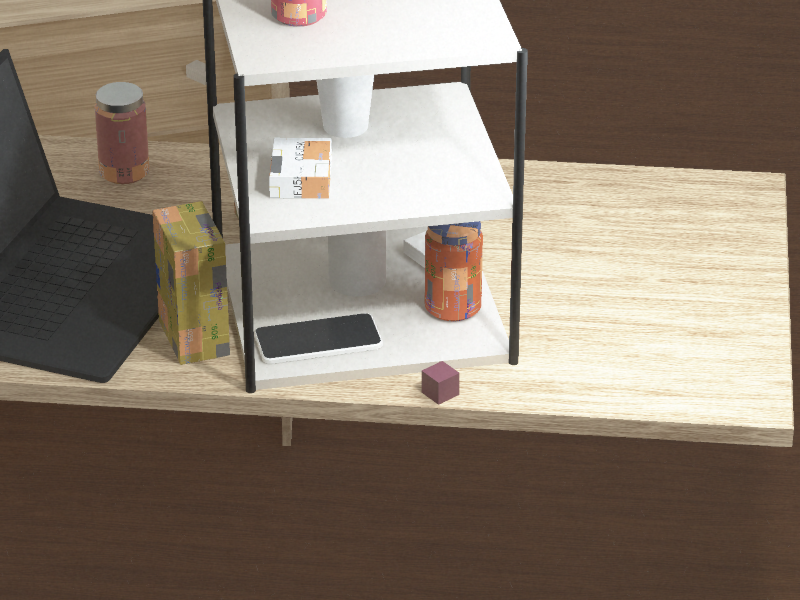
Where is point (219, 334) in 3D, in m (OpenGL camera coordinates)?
(-0.217, -0.041, -3.259)

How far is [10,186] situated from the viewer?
3458 mm

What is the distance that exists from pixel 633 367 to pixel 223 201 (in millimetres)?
638

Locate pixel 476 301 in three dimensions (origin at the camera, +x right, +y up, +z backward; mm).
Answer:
(93, -2, -3311)

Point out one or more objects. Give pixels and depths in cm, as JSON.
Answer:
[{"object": "phone", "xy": [317, 338], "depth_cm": 327.3}, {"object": "jar", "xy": [453, 270], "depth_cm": 326.9}]

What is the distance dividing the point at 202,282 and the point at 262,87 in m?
1.475

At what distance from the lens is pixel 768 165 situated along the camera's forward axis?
5.362 m

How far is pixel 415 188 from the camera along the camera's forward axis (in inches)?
125.25

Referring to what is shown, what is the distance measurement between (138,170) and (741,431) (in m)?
0.922

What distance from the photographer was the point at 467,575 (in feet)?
14.152

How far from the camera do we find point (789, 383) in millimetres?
3233

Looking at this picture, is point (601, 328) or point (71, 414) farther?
point (71, 414)

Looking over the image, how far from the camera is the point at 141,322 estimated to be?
3.319 m

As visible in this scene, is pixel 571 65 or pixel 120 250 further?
pixel 571 65

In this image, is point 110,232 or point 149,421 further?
point 149,421

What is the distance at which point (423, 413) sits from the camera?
10.503 ft

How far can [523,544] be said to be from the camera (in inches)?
172.37

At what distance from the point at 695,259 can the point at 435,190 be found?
444mm
